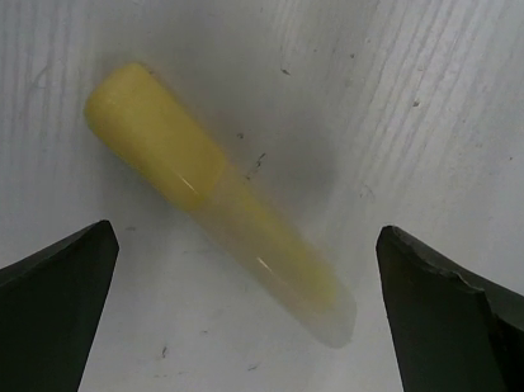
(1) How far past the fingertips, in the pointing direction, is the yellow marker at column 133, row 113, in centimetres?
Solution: Roughly 1.5 cm ahead of the tips.
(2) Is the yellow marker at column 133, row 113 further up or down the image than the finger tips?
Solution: In the image, the yellow marker at column 133, row 113 appears further up.
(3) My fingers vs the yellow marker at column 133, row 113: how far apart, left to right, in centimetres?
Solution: Roughly 2.9 cm to the left for the yellow marker at column 133, row 113.
